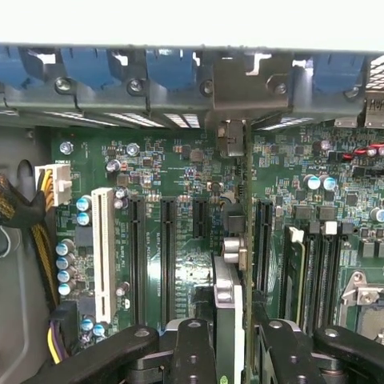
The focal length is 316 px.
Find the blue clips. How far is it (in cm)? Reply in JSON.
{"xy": [168, 69], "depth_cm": 7.7}
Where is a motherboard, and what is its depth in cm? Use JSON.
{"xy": [181, 171], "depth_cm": 20.1}
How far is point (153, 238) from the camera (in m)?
0.21
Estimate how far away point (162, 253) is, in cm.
20.8
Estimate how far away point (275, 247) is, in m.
0.21
